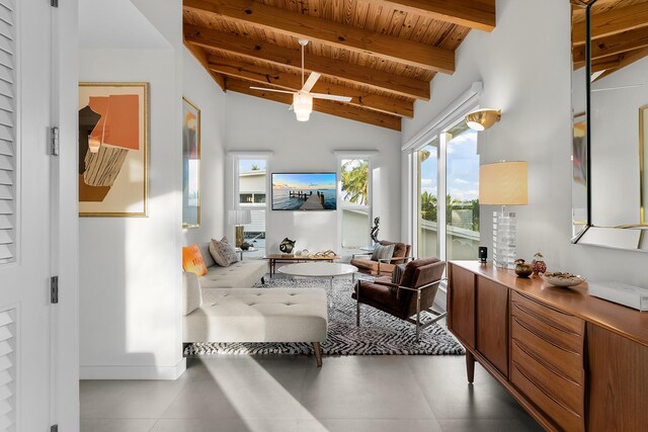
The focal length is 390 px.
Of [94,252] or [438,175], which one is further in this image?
[438,175]

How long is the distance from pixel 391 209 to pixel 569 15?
5442mm

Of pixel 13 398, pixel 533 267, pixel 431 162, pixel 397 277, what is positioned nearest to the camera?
pixel 13 398

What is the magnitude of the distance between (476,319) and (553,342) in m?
0.84

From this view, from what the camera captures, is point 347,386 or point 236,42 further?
point 236,42

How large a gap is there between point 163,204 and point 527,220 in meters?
2.64

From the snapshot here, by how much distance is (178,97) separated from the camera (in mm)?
2912

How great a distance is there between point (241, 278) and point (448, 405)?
297 cm

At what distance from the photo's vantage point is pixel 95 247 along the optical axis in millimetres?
2824

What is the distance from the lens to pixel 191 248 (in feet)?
16.0

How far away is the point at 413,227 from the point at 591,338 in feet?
17.7

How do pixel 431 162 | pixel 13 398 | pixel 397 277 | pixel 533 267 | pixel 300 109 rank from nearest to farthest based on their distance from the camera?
pixel 13 398 < pixel 533 267 < pixel 397 277 < pixel 300 109 < pixel 431 162

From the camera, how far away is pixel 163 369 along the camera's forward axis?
283 centimetres

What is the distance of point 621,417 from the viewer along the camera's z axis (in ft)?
4.10

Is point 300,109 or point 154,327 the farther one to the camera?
point 300,109

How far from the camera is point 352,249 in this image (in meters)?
7.62

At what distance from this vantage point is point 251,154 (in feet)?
24.3

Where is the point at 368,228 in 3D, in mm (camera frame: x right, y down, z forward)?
(873, 241, 7664)

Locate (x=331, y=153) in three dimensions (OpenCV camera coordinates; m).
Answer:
(0.15, -1.21, 7.45)

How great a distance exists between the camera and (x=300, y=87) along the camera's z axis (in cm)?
630

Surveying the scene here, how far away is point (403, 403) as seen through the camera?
8.13 ft

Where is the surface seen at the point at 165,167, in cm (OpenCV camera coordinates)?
(-118, -36, 288)

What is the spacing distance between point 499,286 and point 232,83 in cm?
635
